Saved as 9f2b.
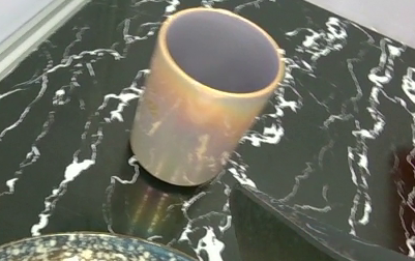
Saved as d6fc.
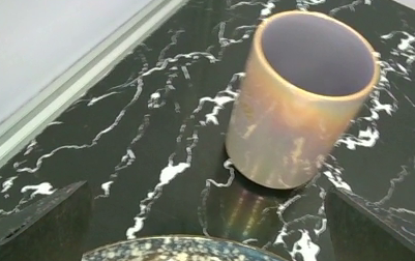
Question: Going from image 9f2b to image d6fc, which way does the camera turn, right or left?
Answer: left

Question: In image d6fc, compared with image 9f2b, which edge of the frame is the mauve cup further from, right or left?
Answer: left

